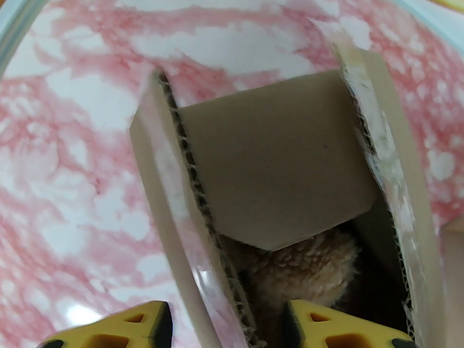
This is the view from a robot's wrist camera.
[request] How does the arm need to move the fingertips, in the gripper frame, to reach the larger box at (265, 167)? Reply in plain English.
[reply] Seen from the gripper's frame, the fingertips reach the larger box at (265, 167) by moving 2.3 cm to the right, 1.7 cm up and 5.3 cm forward.
